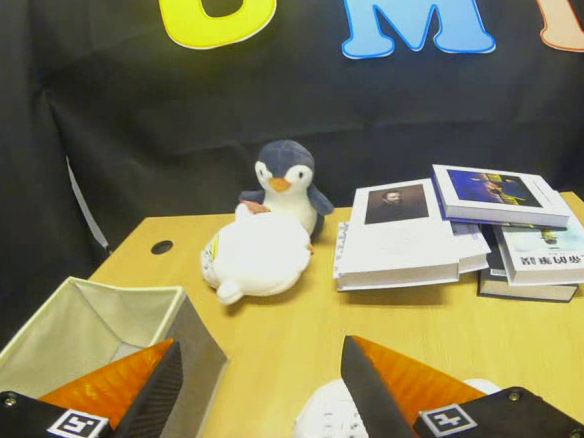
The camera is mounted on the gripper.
From the look of it, the table at <510, 345> is 13.2 inches from the camera.
Seen from the camera, the box at <92, 324> lies at a depth of 15.2 inches.
Of pixel <394, 49> and pixel <496, 212>, the more remote from the camera is pixel <394, 49>.
Pixel <326, 88> appears at a camera distance of 27.6 inches.
Out of pixel <163, 277> and pixel <441, 216>, closest to the camera is pixel <441, 216>.
Comparing how far pixel <92, 387> and pixel <345, 30> are from the camera, the nearer is pixel <92, 387>.
